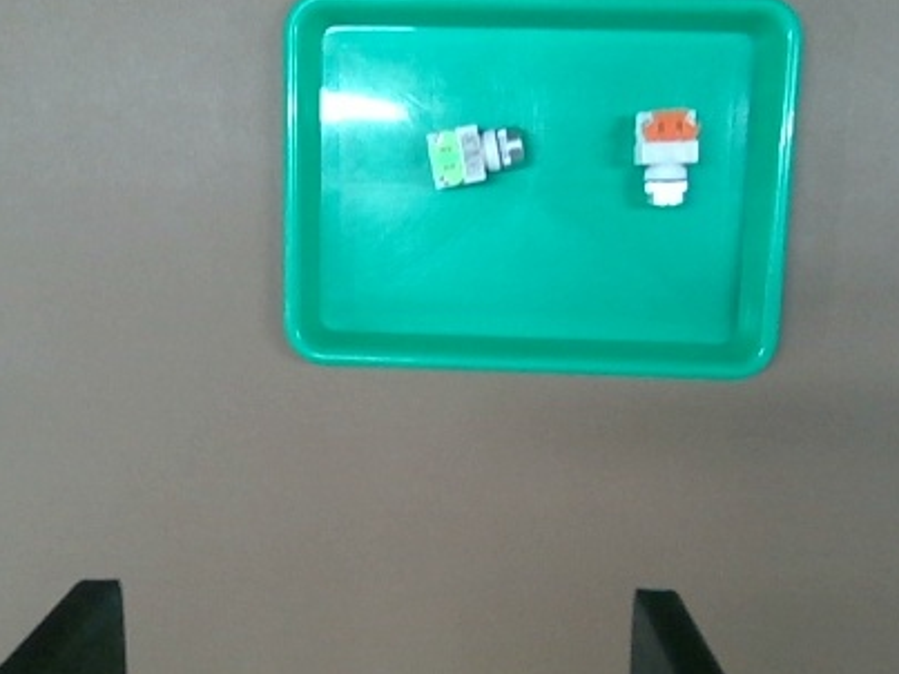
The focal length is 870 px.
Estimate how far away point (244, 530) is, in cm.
65.1
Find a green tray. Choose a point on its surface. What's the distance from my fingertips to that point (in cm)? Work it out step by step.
Where the fingertips would meet: pixel (378, 640), depth ≈ 16.4 cm
Green tray: pixel (543, 268), depth ≈ 60.9 cm
Forward = object depth - fingertip depth = 60.9 - 16.4 = 44.5 cm
Right of the fingertips ≈ 8.8 cm
Down from the fingertips ≈ -9.3 cm
Straight-line distance = sqrt(forward^2 + right^2 + down^2) = sqrt(44.5^2 + 8.8^2 + (-9.3)^2) = 46.3 cm
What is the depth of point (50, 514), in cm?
65.7
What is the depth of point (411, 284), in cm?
61.7
